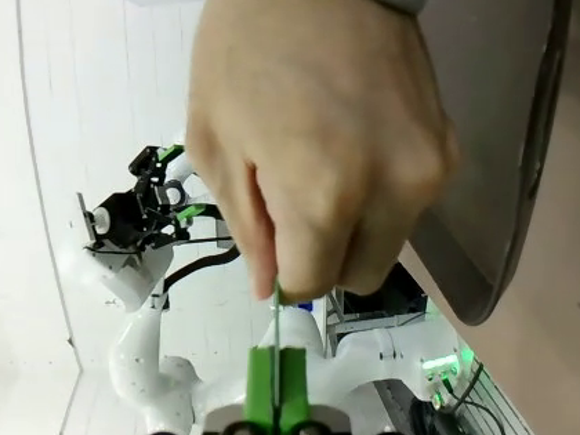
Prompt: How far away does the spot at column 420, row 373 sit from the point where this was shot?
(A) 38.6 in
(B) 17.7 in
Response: A

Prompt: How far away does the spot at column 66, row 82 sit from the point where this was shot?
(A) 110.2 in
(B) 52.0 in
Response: A

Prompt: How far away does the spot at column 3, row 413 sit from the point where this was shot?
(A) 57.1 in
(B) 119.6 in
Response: B

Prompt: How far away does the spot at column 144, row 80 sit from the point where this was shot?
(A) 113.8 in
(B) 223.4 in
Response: A

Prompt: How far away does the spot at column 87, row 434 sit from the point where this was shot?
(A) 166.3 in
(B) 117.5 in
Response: B

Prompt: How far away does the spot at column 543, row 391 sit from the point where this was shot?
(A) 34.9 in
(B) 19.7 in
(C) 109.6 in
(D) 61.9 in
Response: B

